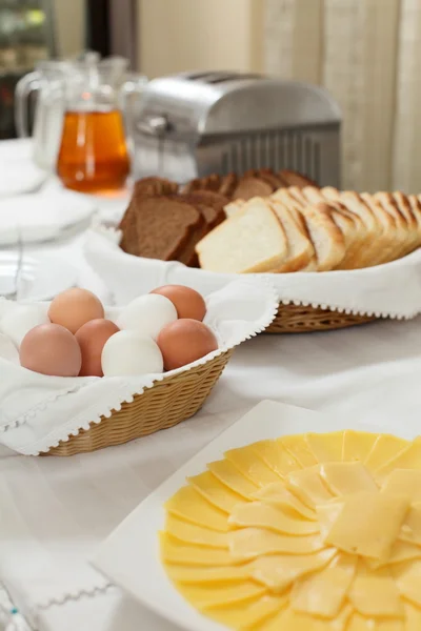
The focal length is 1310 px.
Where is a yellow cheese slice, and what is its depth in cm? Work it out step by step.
Pixel: (269, 543)
Edge pixels: (229, 543), (323, 544)
Size in pixels = √((323 - 229)² + (544 - 543)²) = 94 px
True size ≈ 6.7 cm
Depth = focal length × true size / size in pixels = 1310 × 6.7 / 94 = 93.4 cm
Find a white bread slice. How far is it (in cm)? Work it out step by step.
Pixel: (245, 242)
Edge pixels: (199, 260), (282, 227)
Size in pixels = √((282 - 199)² + (260 - 227)²) = 89 px
True size ≈ 9.2 cm
Depth = focal length × true size / size in pixels = 1310 × 9.2 / 89 = 135.4 cm
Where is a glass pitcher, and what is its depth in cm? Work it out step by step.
Pixel: (95, 125)
Edge pixels: (89, 191), (103, 59)
Size in pixels = √((103 - 89)² + (191 - 59)²) = 133 px
True size ≈ 18.9 cm
Depth = focal length × true size / size in pixels = 1310 × 18.9 / 133 = 186.2 cm
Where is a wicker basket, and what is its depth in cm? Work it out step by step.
Pixel: (149, 409)
Edge pixels: (44, 453), (232, 350)
Size in pixels = √((232 - 44)² + (453 - 350)²) = 214 px
True size ≈ 17.9 cm
Depth = focal length × true size / size in pixels = 1310 × 17.9 / 214 = 109.6 cm
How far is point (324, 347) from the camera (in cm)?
129.7
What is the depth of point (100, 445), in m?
1.099
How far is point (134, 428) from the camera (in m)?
1.102
